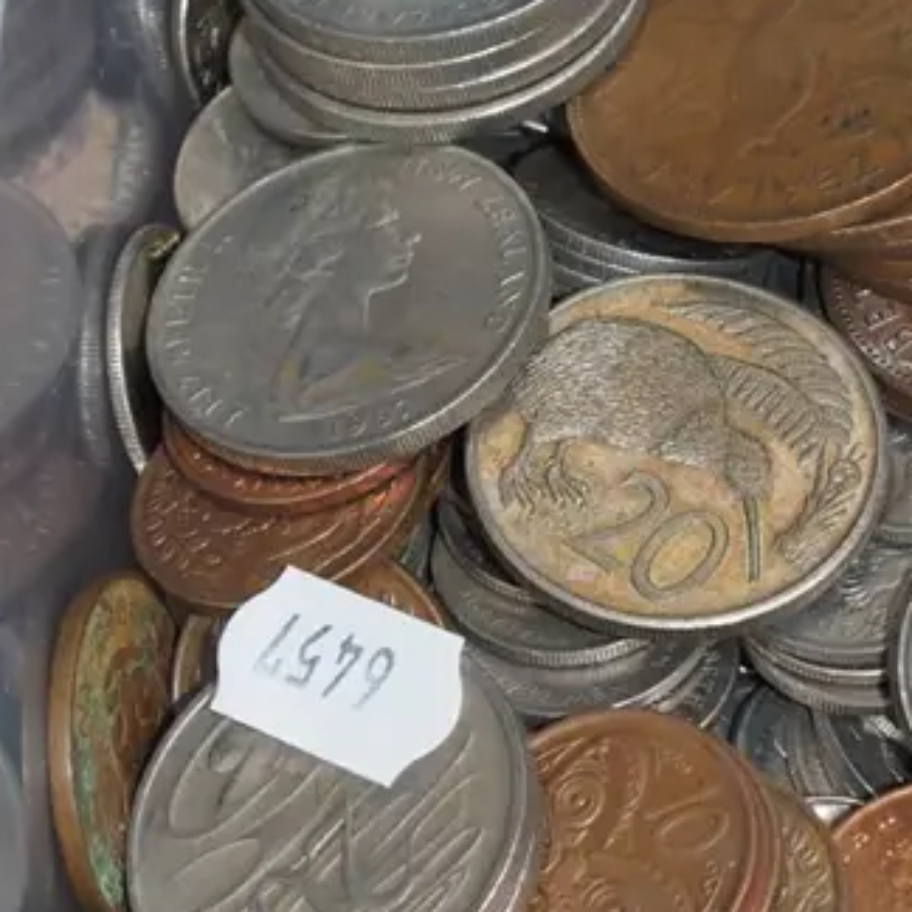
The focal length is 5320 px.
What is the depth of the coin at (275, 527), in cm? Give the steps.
Edge pixels: (129, 517), (411, 540)
Physical size: about 2.0 cm
Size in pixels = sqrt((411 - 129)^2 + (540 - 517)^2) = 283 px
Distance = focal length * physical size / size in pixels = 5320 * 2.0 / 283 = 37.6 cm
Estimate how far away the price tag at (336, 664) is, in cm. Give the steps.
Edge pixels: (225, 624), (458, 724)
Physical size: about 1.7 cm
Size in pixels = sqrt((458 - 225)^2 + (724 - 624)^2) = 254 px
Distance = focal length * physical size / size in pixels = 5320 * 1.7 / 254 = 35.6 cm
